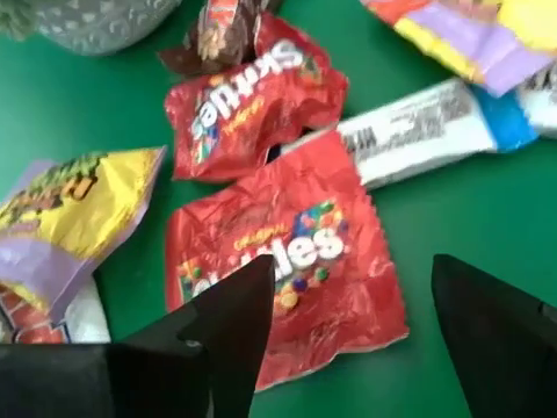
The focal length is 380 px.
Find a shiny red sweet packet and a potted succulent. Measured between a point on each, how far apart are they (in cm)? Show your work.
Shiny red sweet packet: at (294, 214), depth ≈ 12.9 cm
Potted succulent: at (95, 27), depth ≈ 17.1 cm
Difference across the image ≈ 12.7 cm
Depth difference = 17.1 − 12.9 = 4.2 cm
Total distance = √(difference across the image² + depth difference²) = √(12.7² + 4.2²) = 13.4 cm
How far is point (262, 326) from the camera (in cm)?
7.8
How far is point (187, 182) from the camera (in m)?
0.163
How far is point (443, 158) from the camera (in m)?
0.125
